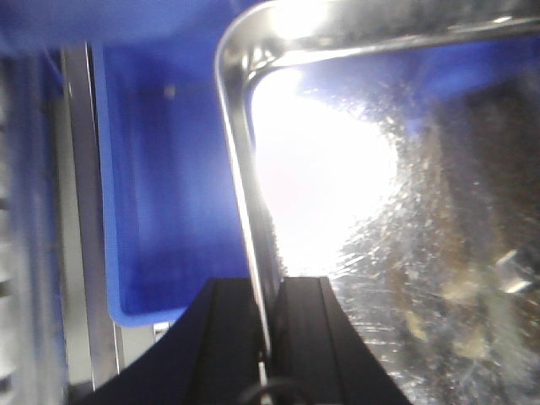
more distant of the point at [262, 240] / the blue bin near [161, 212] - the blue bin near [161, 212]
closer: the point at [511, 50] or the point at [181, 360] - the point at [181, 360]
depth at the point at [463, 132] - 7.4 in
camera range to the point at [520, 135] - 7.6 in
lens-to-point at [247, 283] distance - 4.2 in
depth to the point at [261, 349] - 3.6 in
